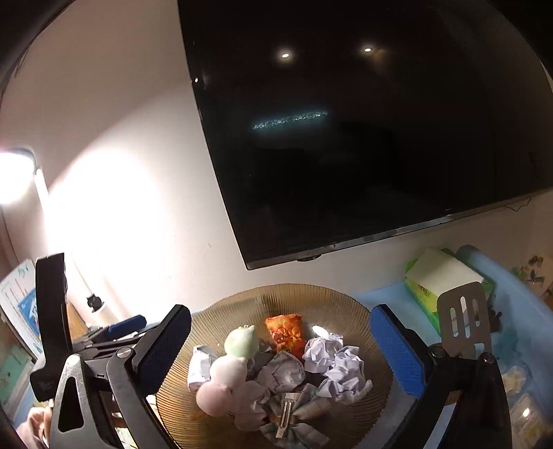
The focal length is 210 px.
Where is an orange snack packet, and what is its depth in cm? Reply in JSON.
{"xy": [284, 329], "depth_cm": 28.5}
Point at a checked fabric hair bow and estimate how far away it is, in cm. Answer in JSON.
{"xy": [294, 417], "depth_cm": 16.3}
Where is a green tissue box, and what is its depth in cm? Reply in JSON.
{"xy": [439, 280], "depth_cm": 24.4}
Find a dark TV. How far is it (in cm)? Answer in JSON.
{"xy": [345, 137], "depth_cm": 17.5}
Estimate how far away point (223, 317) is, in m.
0.32
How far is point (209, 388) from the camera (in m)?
0.18
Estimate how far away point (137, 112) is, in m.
0.24
